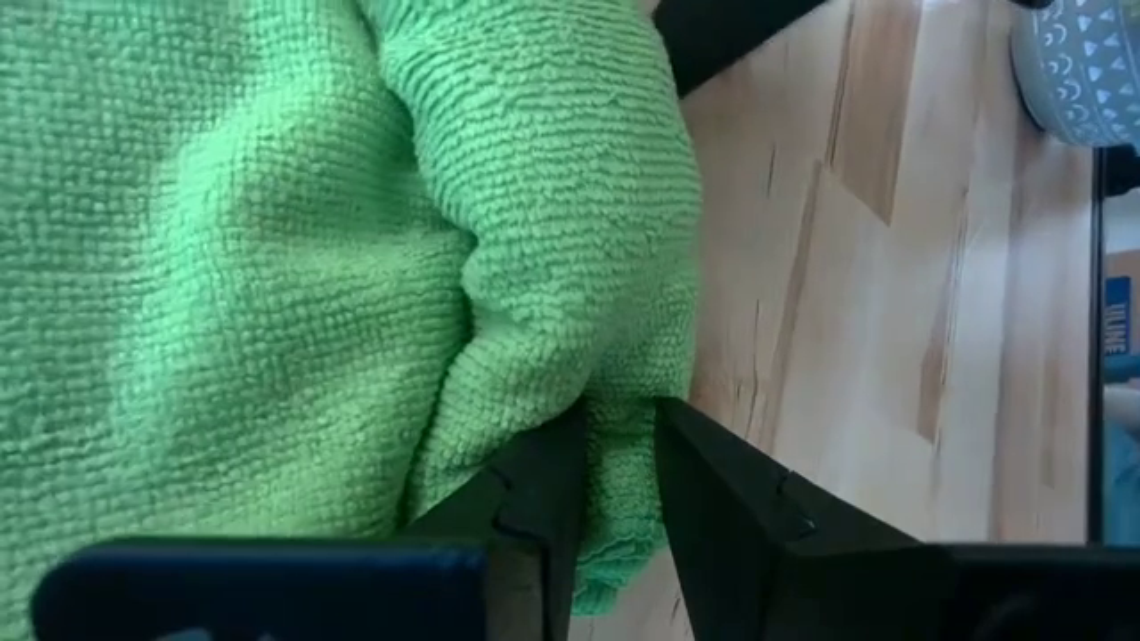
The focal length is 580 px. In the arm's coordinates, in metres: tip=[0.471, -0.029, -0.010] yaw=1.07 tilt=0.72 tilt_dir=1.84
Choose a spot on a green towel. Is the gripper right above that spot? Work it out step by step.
Green towel: pixel (350, 198)
Spot straight below the gripper: (628, 426)
Offset right in the image ~ -0.050 m
Offset up in the image ~ 0.038 m
Image right, in the arm's axes = (cos(yaw), sin(yaw)) = (cos(1.07), sin(1.07)) = (0.480, 0.877)
Image up, in the arm's axes = (-sin(yaw), cos(yaw)) = (-0.877, 0.480)
Move = offset right * image right + offset up * image up = -0.050 * (0.480, 0.877) + 0.038 * (-0.877, 0.480) = (-0.057, -0.026) m
Goal = tip + move = (0.471, -0.029) + (-0.057, -0.026) = (0.414, -0.055) m
Distance to move = sqrt((-0.057)**2 + (-0.026)**2) = 0.063 m
Lined up (within 0.02 m)? 0.063 >= 0.02, so no
